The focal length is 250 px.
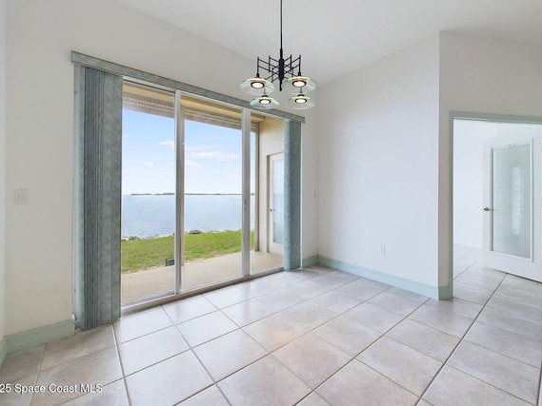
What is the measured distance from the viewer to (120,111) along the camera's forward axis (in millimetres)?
2498

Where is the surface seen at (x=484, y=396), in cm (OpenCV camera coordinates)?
(132, 120, 147)

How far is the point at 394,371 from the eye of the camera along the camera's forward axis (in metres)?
1.72

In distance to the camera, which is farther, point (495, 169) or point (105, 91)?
point (495, 169)

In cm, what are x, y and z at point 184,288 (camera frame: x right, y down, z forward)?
(-109, 109, 317)

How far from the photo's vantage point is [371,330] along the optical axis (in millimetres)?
2245

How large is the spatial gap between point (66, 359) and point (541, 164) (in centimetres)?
572

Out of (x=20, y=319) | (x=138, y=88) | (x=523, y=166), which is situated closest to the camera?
(x=20, y=319)

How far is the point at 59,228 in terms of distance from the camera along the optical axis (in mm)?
2237

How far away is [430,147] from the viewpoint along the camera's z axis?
2922mm

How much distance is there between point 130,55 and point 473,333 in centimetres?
425

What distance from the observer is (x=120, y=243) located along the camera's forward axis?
2538 millimetres

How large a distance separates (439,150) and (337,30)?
186cm

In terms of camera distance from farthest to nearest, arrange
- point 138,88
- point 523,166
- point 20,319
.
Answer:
point 523,166, point 138,88, point 20,319

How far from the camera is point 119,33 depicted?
2.51 metres

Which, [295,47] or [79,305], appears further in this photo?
[295,47]

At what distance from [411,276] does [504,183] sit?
95.3 inches

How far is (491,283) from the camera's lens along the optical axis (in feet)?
10.9

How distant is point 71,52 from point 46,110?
1.89 ft

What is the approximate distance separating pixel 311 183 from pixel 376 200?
3.91 ft

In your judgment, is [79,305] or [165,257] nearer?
[79,305]

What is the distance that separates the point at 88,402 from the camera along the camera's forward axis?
154 cm

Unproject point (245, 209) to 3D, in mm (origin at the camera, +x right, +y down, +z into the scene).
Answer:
(-366, 98, 3623)
